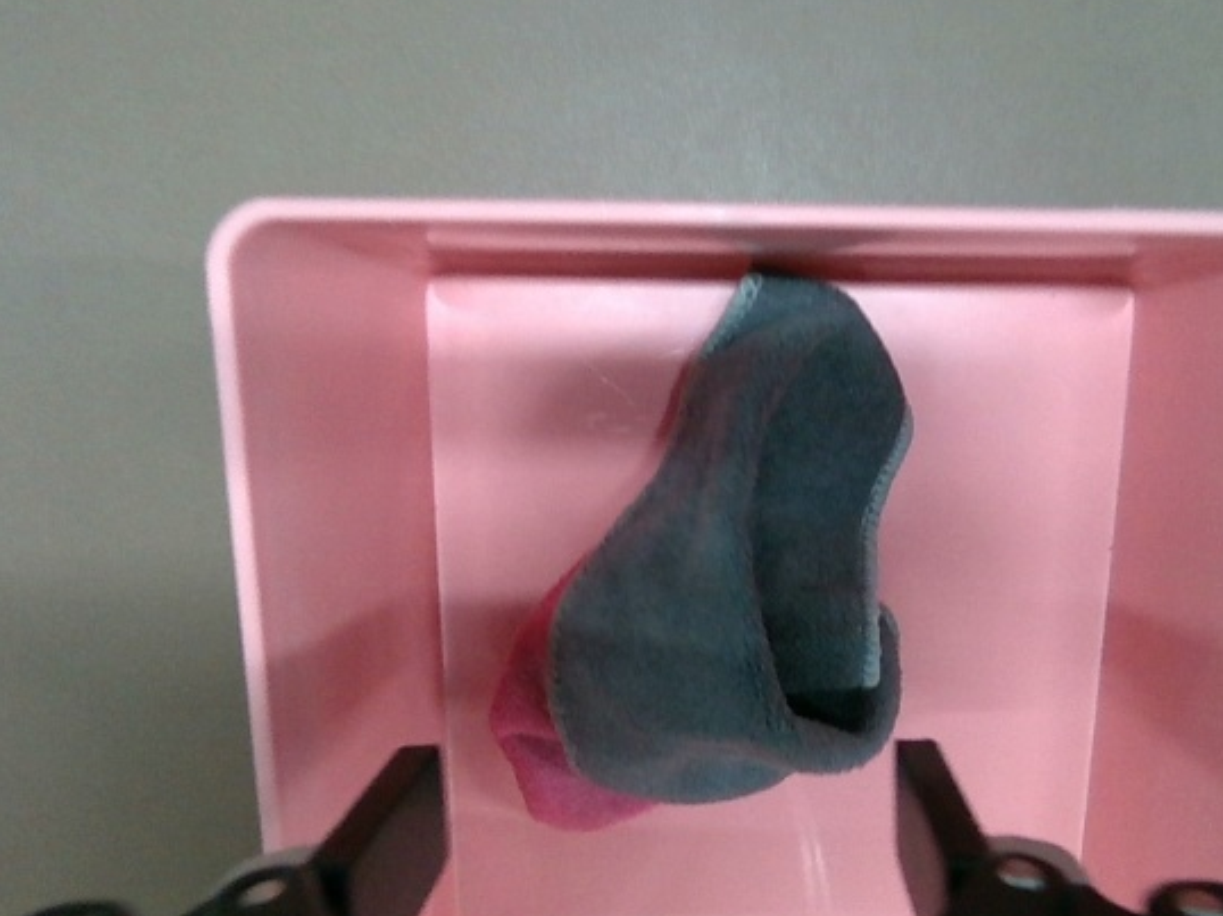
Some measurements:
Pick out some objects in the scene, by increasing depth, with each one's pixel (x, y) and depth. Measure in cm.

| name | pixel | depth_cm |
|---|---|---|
| gray cloth | [730, 635] | 22.1 |
| red cloth | [521, 723] | 26.3 |

